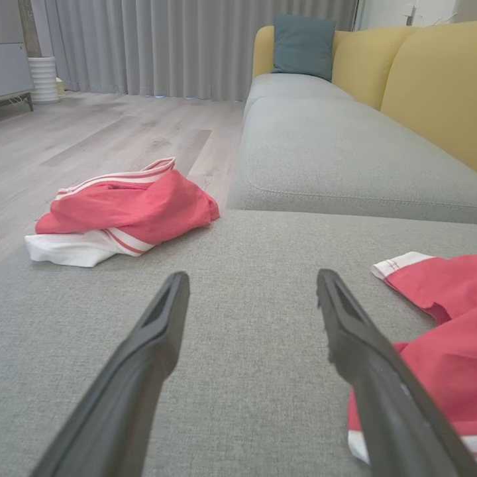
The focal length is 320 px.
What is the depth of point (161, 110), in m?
2.816
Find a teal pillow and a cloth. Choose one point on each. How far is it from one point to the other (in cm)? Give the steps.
Teal pillow: at (302, 34), depth ~ 237.5 cm
Cloth: at (126, 211), depth ~ 31.7 cm
Offset across the image ~ 166.5 cm
Depth offset = 237.5 - 31.7 = 205.8 cm
Straight-line distance = sqrt(offset across the image**2 + depth offset**2) = sqrt(166.5**2 + 205.8**2) = 264.7 cm
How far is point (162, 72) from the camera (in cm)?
334.3
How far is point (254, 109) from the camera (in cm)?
129.2
